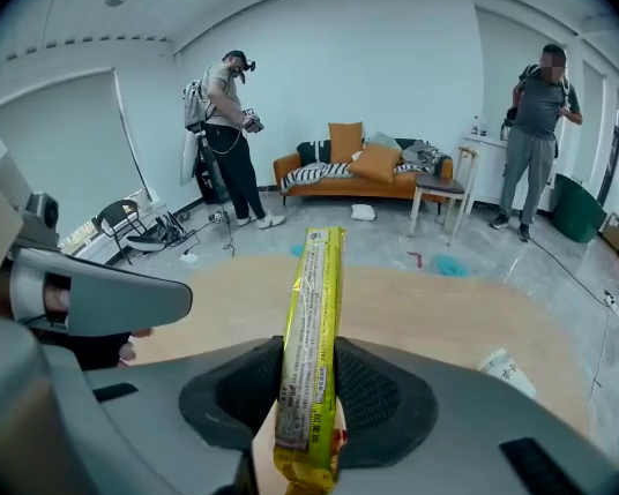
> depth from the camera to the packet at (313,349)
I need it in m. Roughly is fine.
0.1 meters
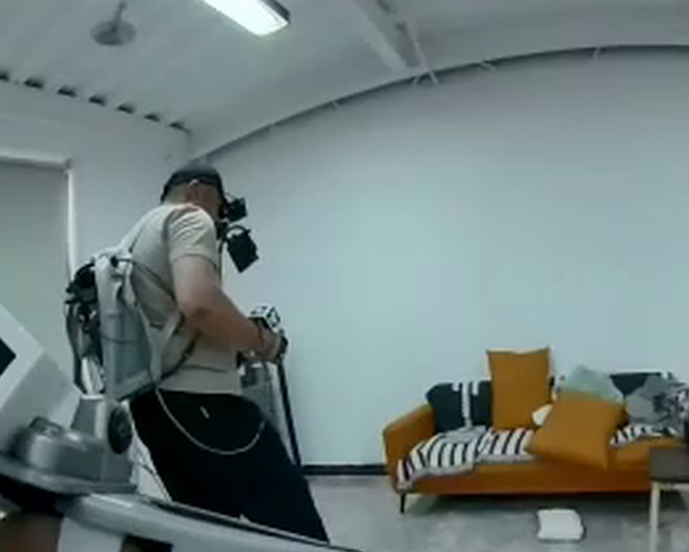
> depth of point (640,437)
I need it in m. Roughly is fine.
1.4 meters
